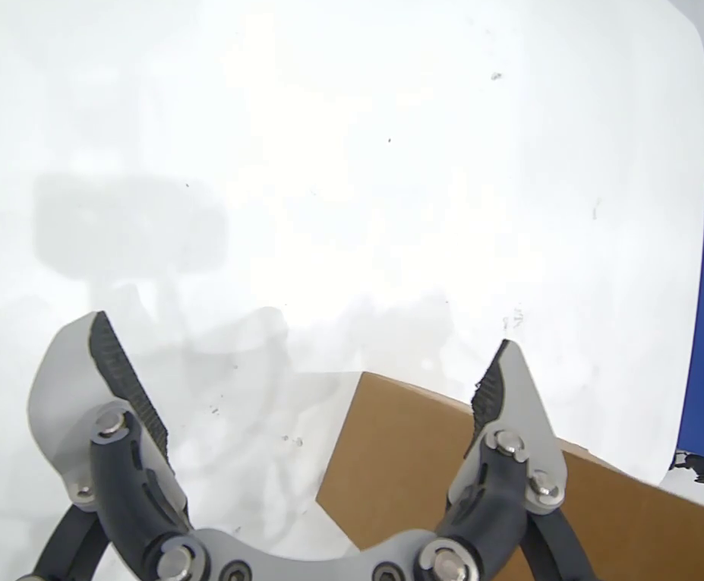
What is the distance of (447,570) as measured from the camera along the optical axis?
0.177 ft

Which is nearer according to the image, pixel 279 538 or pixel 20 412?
pixel 20 412

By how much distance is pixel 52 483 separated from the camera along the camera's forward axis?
0.119 metres

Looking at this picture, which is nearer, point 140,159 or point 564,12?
point 140,159

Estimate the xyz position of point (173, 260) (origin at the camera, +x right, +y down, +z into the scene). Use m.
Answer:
(-0.074, -0.013, 0.145)

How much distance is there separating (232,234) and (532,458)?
0.137 meters

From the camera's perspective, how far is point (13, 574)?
108 mm

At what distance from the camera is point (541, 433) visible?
0.302ft

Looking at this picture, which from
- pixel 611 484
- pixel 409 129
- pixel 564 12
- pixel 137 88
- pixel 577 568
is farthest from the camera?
pixel 564 12

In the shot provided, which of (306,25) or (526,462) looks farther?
(306,25)

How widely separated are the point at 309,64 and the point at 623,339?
39.7cm

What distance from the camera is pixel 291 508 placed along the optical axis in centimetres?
18.2

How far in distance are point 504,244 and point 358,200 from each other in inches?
5.01

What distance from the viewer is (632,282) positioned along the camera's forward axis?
38.9 cm

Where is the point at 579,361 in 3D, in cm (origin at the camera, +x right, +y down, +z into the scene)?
(20.4, 6.4, 34.0)

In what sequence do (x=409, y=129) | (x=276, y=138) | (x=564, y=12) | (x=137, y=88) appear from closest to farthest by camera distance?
(x=137, y=88) < (x=276, y=138) < (x=409, y=129) < (x=564, y=12)

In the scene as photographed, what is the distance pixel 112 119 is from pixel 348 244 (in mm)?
117

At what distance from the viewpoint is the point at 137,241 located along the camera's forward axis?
13.7cm

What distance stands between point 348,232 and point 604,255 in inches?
10.99

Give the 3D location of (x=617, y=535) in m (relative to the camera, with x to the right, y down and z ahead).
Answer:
(0.069, 0.062, 0.090)

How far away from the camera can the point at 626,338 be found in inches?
15.46

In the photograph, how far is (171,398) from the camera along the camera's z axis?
0.481 ft

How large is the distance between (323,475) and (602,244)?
32.0 centimetres
